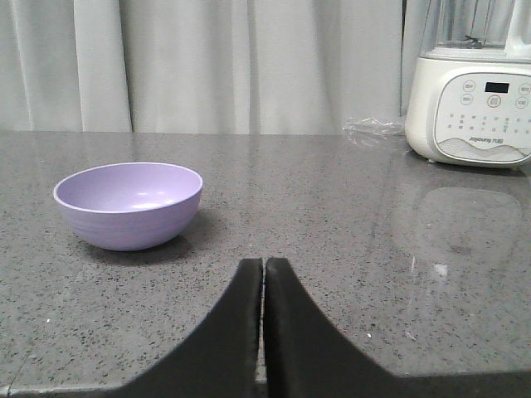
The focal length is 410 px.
**Tell me whether the bowl is left or right of the end effector.**
left

**Measured only along the gripper's pointing direction, how far away from the fingertips is the bowl?**
around 29.9 centimeters

